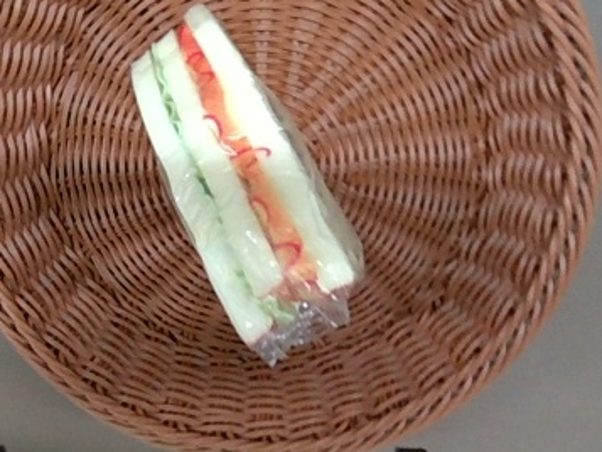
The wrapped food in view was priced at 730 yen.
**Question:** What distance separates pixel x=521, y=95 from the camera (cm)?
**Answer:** 30.5 centimetres

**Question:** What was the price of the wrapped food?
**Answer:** The wrapped food was priced at 730 yen.

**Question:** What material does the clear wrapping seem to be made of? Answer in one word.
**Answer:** Plastic

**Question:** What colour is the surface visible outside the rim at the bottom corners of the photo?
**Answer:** Plain grey

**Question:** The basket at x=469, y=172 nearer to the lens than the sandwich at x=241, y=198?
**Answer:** No

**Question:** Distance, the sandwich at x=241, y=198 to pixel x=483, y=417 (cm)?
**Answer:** 22.6 centimetres

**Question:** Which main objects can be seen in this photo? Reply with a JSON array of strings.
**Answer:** ["sandwich", "basket"]

